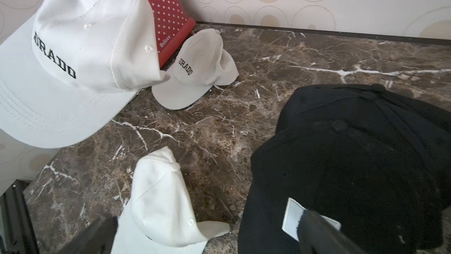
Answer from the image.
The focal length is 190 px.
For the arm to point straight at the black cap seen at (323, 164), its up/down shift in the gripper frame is 0.042 meters down.
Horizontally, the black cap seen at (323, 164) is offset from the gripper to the right.
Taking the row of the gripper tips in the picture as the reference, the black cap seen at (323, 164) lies above it.
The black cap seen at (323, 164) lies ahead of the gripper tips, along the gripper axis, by 0.090 meters.
